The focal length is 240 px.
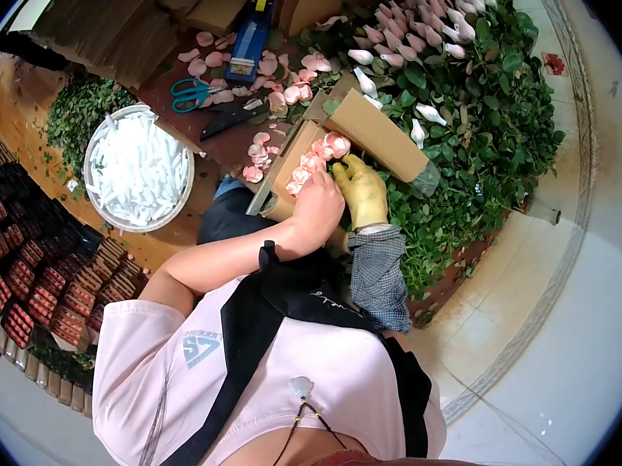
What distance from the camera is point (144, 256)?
1.312m

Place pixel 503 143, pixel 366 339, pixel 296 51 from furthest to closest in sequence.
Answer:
pixel 503 143 → pixel 296 51 → pixel 366 339

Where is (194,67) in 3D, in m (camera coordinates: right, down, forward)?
(-0.243, -0.351, 0.371)

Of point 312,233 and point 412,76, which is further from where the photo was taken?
point 412,76

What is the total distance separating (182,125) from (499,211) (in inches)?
40.57

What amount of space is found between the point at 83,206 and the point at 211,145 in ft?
4.713

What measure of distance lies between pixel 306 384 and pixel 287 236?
19.6 cm

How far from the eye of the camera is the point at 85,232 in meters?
1.046

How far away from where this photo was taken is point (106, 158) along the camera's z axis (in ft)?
2.306

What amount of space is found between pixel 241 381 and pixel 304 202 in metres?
0.253

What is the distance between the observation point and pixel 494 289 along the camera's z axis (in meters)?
0.920

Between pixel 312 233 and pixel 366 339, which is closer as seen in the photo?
pixel 366 339

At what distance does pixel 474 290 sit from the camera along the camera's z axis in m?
0.999

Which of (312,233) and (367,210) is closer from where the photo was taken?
(312,233)

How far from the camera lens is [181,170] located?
862 millimetres

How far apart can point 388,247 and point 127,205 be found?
105.6 cm

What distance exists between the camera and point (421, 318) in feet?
3.367

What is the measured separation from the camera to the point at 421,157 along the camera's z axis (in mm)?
405

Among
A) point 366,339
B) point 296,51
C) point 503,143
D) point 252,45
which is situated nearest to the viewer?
point 366,339

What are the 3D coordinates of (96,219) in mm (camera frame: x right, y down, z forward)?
(-1375, -85, 1071)

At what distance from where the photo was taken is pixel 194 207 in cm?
134.9

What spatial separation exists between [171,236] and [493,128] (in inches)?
66.63

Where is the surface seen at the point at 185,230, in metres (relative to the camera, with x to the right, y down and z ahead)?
(-0.803, -0.016, 1.381)
